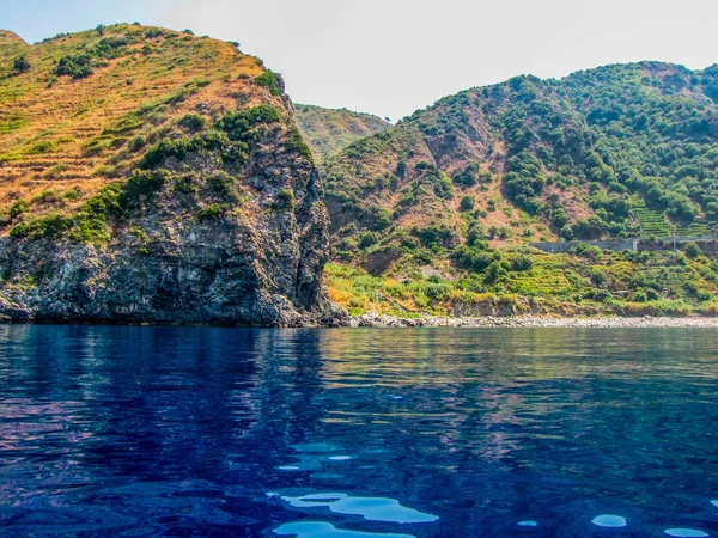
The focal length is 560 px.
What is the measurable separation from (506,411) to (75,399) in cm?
1075

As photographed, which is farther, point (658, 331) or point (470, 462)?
point (658, 331)

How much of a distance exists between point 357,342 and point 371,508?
33.5 m

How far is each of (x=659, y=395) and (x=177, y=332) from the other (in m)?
38.4

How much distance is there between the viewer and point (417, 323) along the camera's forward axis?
7994cm

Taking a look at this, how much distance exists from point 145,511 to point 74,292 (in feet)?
195

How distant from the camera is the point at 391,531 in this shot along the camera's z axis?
6105 millimetres

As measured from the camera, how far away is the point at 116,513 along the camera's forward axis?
21.3ft

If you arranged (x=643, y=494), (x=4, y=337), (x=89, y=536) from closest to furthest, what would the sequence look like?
(x=89, y=536) → (x=643, y=494) → (x=4, y=337)

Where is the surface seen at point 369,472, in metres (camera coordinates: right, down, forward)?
(0.15, 3.03, 8.30)

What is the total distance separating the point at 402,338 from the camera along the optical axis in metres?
46.1

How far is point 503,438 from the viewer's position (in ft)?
35.0

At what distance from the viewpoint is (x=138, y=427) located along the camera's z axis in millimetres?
11078

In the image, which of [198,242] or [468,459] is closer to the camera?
[468,459]

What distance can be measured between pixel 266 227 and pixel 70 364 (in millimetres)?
46861

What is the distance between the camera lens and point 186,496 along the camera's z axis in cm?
705

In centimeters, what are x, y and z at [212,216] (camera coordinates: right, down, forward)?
(-1713, -608, 6531)

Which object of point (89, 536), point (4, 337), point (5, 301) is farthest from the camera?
point (5, 301)

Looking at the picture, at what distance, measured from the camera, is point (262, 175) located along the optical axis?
7250 centimetres

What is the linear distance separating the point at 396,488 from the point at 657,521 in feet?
10.4

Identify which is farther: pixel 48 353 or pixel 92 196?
pixel 92 196

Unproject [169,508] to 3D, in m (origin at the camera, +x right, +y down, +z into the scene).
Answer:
(-2.26, 2.86, 6.65)

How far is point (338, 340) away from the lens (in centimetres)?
4209
